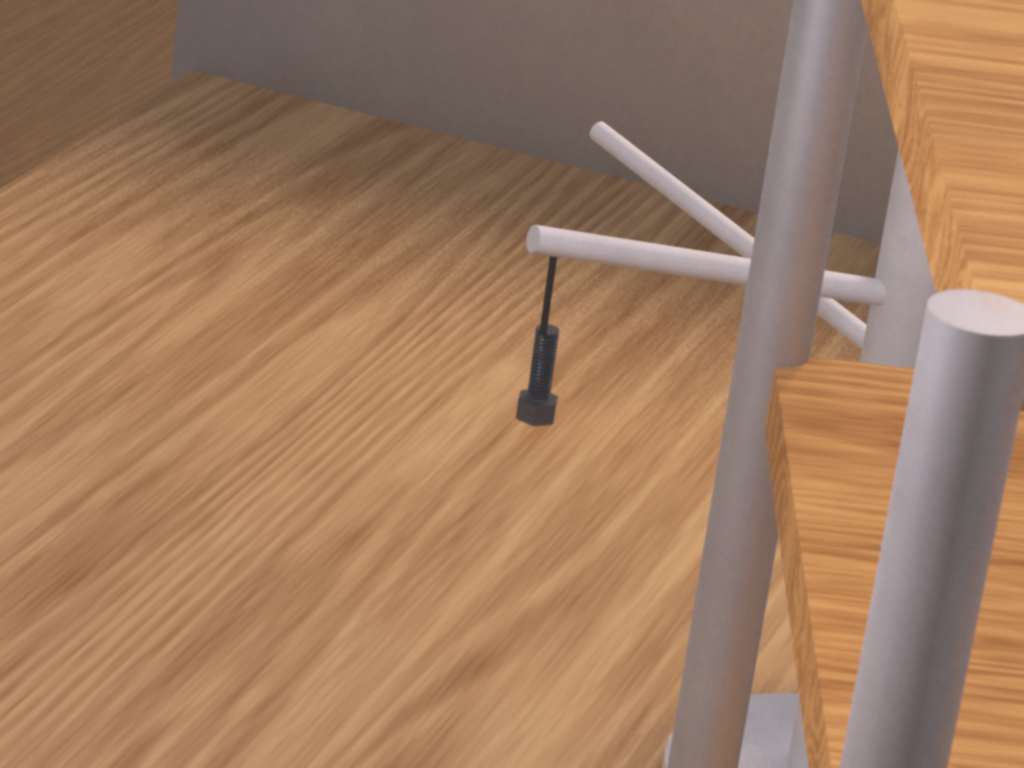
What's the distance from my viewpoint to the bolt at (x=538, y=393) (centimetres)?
The camera is 112.3 cm from the bolt at (x=538, y=393).
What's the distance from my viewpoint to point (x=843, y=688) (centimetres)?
The camera is 74.1 cm from point (x=843, y=688).
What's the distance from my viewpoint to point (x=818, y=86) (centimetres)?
The camera is 86.1 cm from point (x=818, y=86).
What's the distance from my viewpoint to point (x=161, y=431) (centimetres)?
The camera is 145.6 cm from point (x=161, y=431).
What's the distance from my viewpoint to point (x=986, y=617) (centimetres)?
The camera is 78.0 cm from point (x=986, y=617).
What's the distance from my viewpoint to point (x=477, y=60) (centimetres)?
The camera is 180.0 cm from point (x=477, y=60).
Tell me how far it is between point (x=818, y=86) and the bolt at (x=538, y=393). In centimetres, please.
Roughly 28.1 cm in a straight line.
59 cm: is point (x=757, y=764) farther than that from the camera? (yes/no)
Yes.
